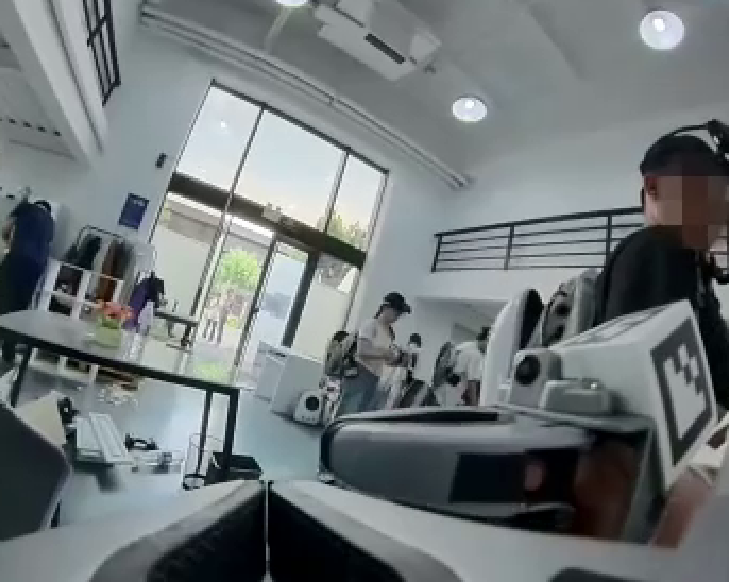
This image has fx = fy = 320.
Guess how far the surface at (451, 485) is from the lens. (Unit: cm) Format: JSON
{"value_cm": 11.6}
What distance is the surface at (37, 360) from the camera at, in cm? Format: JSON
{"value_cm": 192.9}
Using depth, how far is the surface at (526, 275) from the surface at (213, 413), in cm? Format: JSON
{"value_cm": 462.3}
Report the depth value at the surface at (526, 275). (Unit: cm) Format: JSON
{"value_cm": 485.3}
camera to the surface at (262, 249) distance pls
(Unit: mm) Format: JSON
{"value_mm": 5008}
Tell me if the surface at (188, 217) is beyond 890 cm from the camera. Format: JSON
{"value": false}
